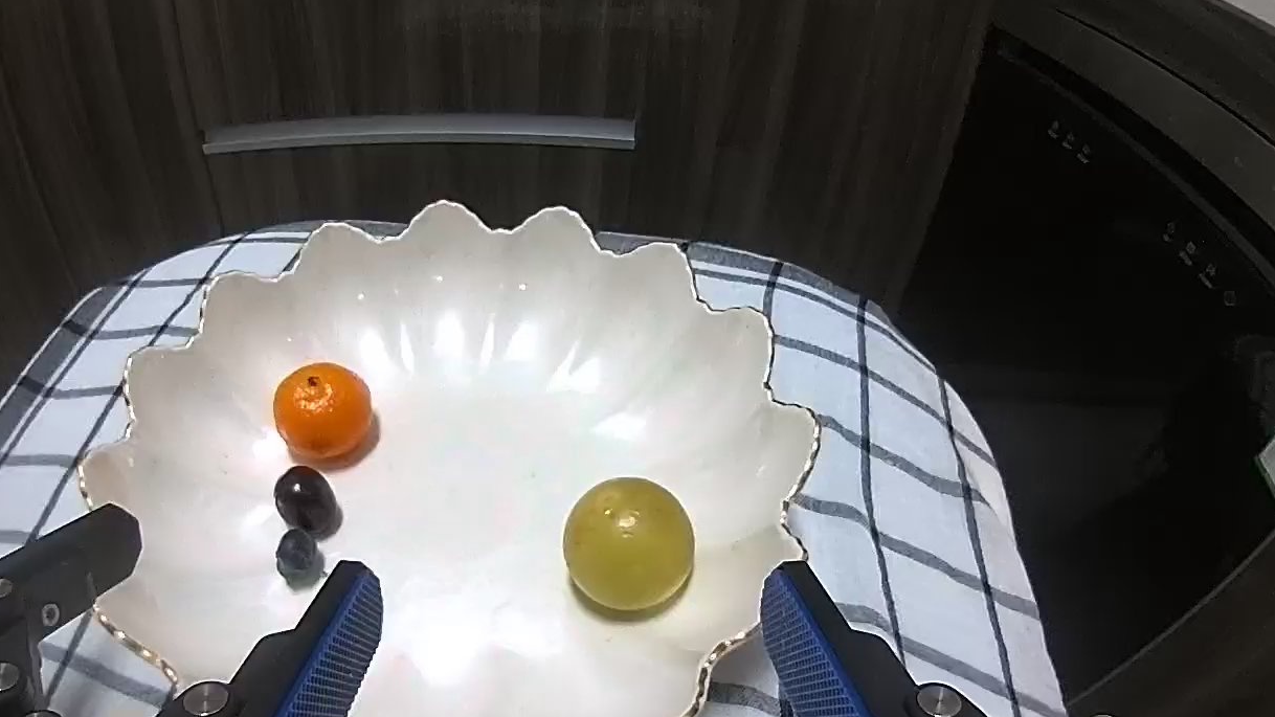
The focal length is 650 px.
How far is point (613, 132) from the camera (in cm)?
73.1
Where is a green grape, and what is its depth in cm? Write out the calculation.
Position in the image: (628, 542)
Endpoints: (629, 477), (629, 611)
Apparent span = 611 − 477 = 134 px
Actual span ≈ 4.8 cm
Depth = focal length × actual span / apparent span = 650 × 4.8 / 134 = 23.3 cm
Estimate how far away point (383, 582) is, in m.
0.242
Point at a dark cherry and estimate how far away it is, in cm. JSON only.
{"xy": [303, 495], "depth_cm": 24.4}
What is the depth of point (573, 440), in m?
0.298
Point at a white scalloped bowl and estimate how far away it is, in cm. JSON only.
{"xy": [530, 363], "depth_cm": 32.5}
